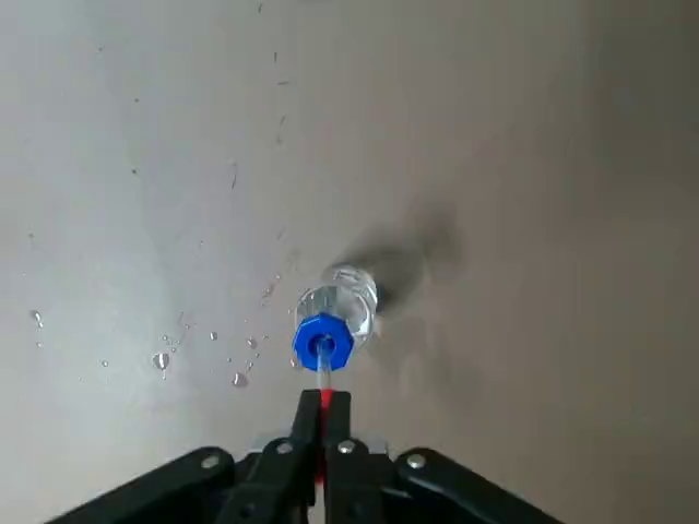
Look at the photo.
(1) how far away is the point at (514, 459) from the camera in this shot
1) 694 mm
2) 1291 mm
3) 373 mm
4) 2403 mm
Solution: 3) 373 mm
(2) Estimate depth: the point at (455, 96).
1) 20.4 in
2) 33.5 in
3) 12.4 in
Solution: 3) 12.4 in
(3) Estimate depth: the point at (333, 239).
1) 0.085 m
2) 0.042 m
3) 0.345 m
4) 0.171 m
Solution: 3) 0.345 m
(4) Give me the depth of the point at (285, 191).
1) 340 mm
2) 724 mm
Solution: 1) 340 mm
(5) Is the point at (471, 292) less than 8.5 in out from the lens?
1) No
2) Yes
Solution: 1) No
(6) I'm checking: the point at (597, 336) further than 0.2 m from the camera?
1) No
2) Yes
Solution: 2) Yes
